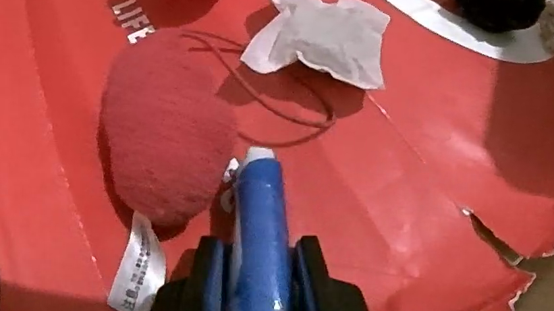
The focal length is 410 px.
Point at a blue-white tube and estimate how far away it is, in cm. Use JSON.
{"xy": [262, 305], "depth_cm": 9.3}
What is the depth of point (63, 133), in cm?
13.7
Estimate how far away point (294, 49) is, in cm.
14.1
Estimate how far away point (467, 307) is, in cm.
10.7
